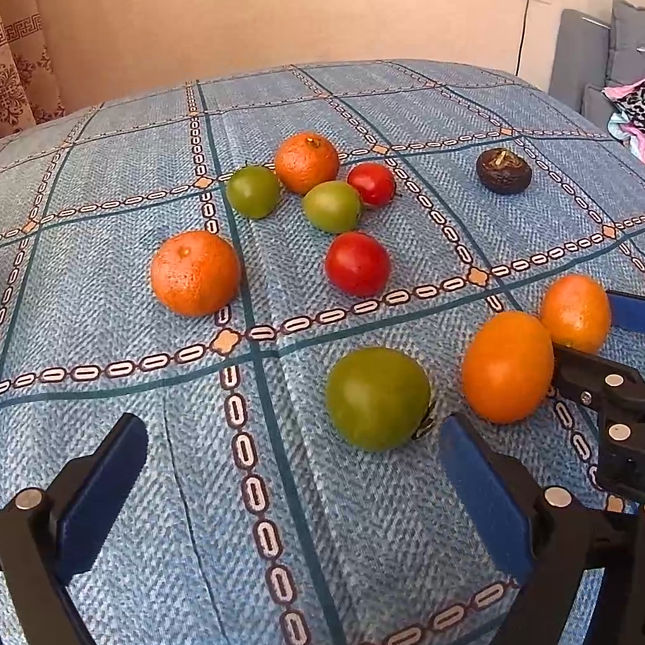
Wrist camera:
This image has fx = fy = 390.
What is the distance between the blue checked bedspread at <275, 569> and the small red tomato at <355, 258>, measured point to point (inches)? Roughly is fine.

I get 5 inches.

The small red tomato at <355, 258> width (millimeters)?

Just about 29 millimeters.

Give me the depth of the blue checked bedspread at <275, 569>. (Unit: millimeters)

The depth is 104 millimeters.

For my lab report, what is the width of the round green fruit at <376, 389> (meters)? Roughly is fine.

Approximately 0.03 meters.

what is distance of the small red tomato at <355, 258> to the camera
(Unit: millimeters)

161 millimeters.

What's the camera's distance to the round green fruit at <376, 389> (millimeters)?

It's 114 millimeters away.

